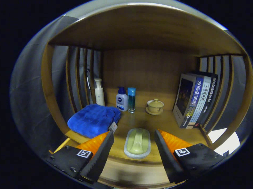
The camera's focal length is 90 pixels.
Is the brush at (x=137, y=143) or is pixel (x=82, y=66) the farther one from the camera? pixel (x=82, y=66)
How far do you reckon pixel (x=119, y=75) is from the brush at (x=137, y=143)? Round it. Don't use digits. forty centimetres
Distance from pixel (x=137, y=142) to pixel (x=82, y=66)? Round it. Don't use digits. thirty-nine centimetres
